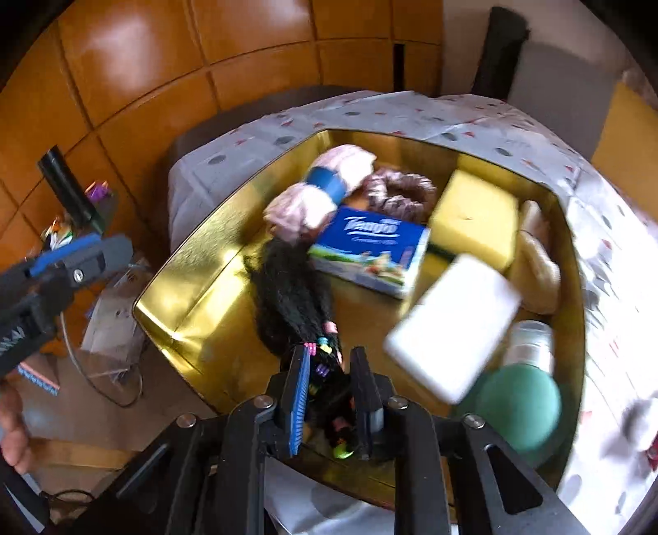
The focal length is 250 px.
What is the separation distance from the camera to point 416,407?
72 millimetres

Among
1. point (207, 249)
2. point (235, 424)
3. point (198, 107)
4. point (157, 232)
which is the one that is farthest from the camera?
point (157, 232)

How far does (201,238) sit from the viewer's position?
0.176 metres

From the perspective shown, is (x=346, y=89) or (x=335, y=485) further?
(x=346, y=89)

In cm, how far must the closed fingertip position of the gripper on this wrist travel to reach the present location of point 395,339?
3.9

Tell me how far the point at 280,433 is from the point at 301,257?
0.126m

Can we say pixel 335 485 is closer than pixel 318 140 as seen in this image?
Yes

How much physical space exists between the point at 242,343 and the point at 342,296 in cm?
8.0

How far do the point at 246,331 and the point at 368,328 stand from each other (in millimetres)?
87

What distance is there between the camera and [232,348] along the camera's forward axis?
17.1 centimetres

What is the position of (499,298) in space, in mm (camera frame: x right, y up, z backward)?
(116, -8, -142)

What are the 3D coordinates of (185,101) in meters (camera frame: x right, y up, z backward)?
(-0.422, 0.554, -0.509)

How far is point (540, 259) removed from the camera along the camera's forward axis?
0.137 metres

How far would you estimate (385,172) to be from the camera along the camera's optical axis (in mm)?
228

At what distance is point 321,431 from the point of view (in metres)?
0.132

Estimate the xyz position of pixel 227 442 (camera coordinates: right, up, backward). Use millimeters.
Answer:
(-27, -43, -56)

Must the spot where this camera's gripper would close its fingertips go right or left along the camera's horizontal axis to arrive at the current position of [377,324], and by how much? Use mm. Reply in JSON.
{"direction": "right", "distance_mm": 33}

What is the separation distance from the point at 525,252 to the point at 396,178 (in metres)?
0.140

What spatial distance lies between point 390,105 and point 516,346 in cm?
53.3

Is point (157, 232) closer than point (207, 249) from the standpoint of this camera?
No

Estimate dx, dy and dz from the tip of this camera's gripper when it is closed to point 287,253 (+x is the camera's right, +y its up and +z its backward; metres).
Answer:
(-0.029, 0.060, -0.046)

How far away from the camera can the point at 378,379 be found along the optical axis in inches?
3.55

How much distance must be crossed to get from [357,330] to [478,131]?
17.47 inches

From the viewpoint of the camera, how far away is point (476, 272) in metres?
0.154

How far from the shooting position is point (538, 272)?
0.451 ft

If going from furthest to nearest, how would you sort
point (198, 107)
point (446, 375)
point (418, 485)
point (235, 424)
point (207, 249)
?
point (198, 107) > point (207, 249) > point (446, 375) > point (235, 424) > point (418, 485)

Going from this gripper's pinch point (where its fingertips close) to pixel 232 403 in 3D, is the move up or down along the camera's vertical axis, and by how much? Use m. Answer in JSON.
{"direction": "down", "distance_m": 0.041}
